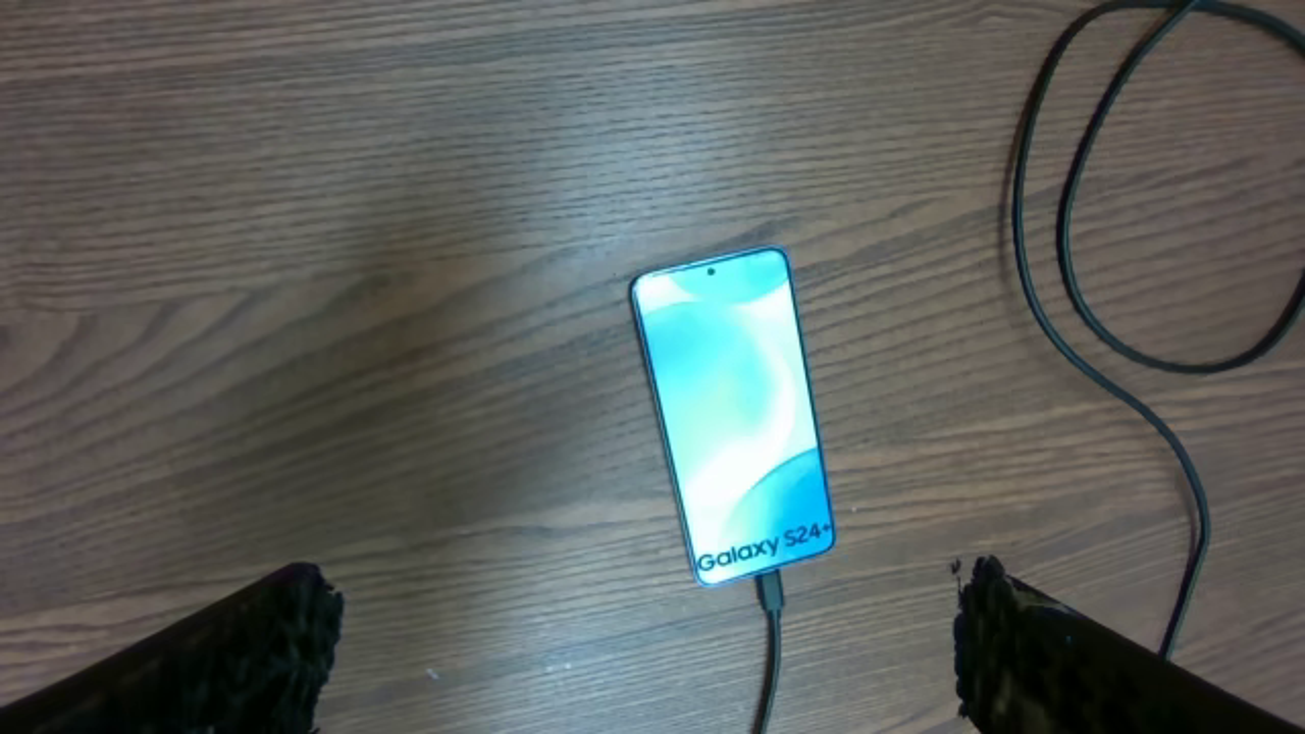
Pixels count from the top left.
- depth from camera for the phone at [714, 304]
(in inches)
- It's 12.0 inches away.
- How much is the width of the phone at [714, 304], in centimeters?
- 7.4 centimeters, roughly.
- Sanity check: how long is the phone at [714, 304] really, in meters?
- Roughly 0.156 meters at its longest.
